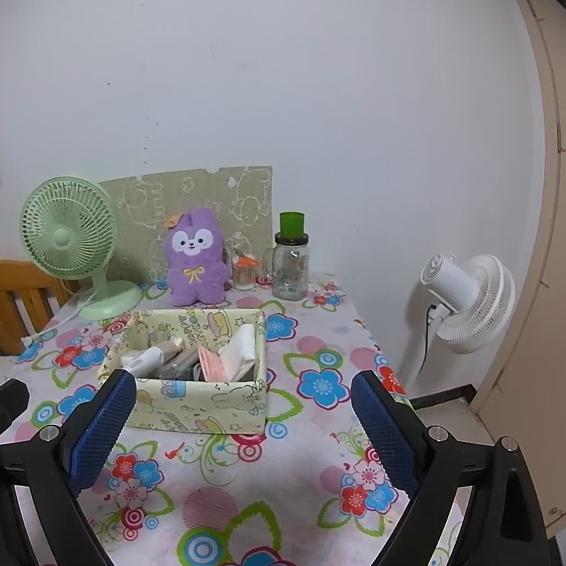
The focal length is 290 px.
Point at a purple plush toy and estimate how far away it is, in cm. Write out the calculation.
Position in the image: (194, 243)
Edge pixels: (167, 260), (222, 254)
Apparent size = sqrt((222 - 167)^2 + (260 - 254)^2) = 55 px
True size: about 12.1 cm
Depth = focal length * true size / apparent size = 290 * 12.1 / 55 = 63.8 cm
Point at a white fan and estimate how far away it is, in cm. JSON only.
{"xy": [476, 293], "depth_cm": 55.0}
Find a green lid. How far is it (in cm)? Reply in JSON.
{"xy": [290, 222], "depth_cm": 55.3}
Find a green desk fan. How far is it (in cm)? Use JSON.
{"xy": [68, 220], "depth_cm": 43.6}
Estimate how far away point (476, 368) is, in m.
0.983
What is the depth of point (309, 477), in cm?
26.5
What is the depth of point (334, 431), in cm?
32.0
